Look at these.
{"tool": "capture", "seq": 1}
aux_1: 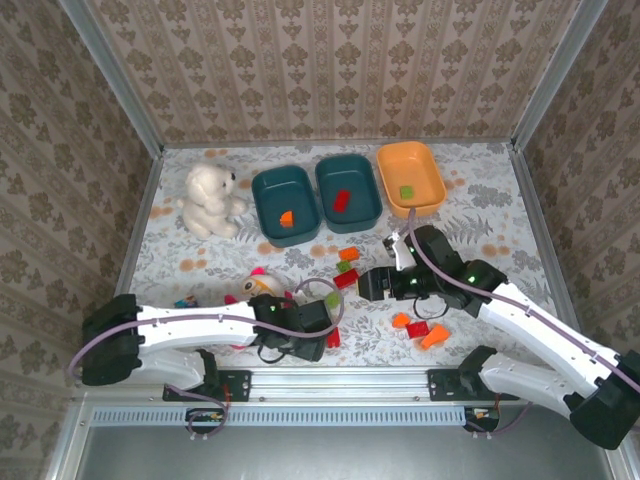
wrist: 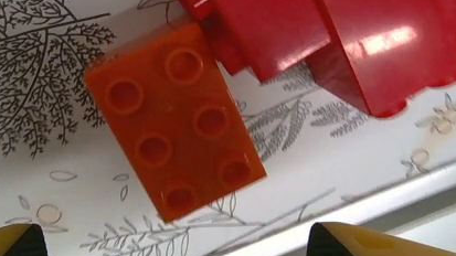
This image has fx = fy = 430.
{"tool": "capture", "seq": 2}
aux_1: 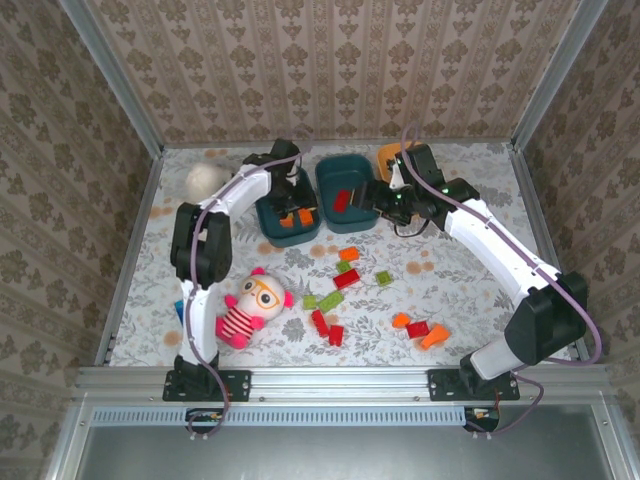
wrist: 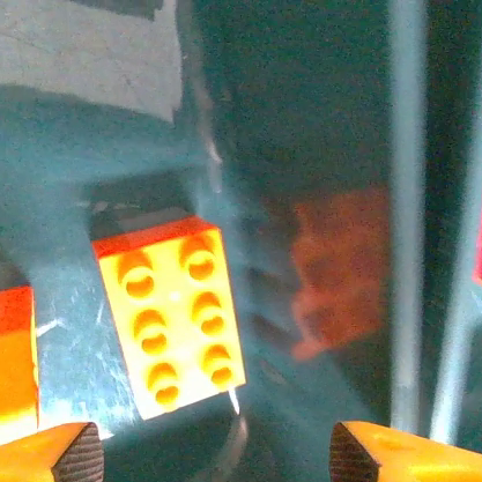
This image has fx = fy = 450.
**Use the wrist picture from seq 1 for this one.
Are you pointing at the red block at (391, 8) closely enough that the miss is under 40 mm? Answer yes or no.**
no

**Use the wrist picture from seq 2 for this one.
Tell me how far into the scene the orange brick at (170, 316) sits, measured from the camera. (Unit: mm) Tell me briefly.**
The orange brick at (170, 316) sits about 118 mm away.

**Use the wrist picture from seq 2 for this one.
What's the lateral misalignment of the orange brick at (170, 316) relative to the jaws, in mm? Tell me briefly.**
It comes to 12 mm to the left.

